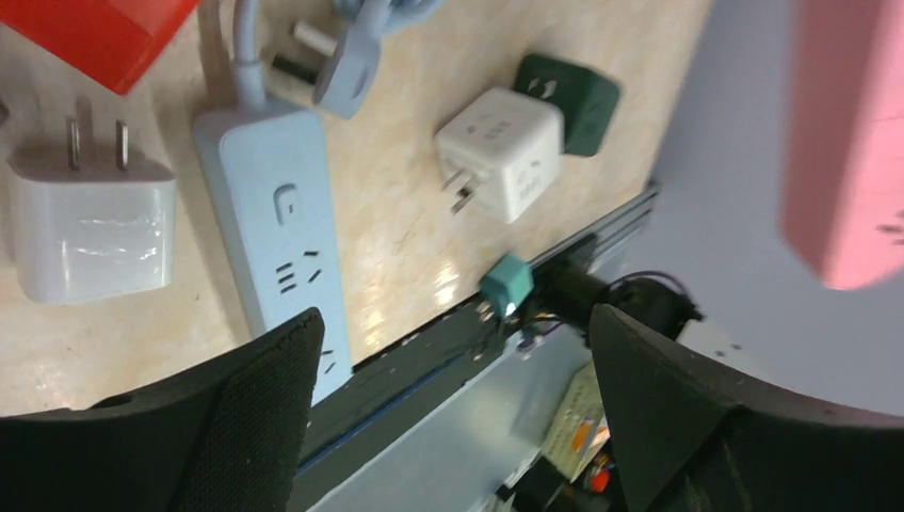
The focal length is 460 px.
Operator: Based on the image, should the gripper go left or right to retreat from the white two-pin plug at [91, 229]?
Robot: Right
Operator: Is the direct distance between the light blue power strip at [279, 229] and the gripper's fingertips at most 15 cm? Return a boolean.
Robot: True
